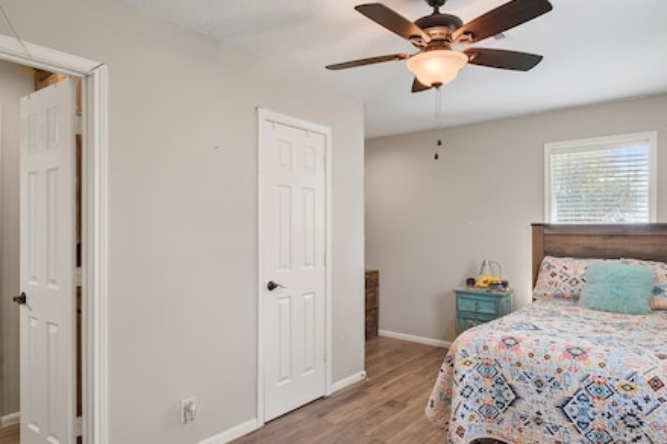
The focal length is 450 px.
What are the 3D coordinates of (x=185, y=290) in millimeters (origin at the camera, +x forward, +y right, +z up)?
(2631, -856, -400)

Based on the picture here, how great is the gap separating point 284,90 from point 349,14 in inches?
39.0

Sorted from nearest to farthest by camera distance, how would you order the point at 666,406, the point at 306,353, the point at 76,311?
the point at 666,406
the point at 76,311
the point at 306,353

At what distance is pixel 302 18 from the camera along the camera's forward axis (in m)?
2.47

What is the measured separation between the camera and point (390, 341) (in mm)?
5368

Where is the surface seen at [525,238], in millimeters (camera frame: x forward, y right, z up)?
(4470, 1959, -174)

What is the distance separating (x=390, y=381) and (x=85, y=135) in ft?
9.99

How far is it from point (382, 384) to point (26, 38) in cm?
339

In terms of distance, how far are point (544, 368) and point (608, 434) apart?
40 centimetres

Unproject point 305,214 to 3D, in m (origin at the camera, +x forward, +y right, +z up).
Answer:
(3.46, -0.21, 0.05)

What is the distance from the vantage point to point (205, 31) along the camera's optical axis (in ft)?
8.78

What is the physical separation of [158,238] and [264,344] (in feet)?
3.52

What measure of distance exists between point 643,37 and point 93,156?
3.15 m

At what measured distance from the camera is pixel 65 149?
91.1 inches

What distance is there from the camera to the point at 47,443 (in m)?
2.43

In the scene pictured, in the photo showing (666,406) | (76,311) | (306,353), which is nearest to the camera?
(666,406)

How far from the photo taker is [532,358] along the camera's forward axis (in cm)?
237

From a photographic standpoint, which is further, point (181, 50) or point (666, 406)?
point (181, 50)

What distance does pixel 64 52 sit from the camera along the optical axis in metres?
2.16

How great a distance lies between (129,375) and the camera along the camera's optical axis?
238cm

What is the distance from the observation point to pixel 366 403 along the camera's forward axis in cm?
343

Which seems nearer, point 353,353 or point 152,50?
point 152,50

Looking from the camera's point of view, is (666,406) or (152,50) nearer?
(666,406)
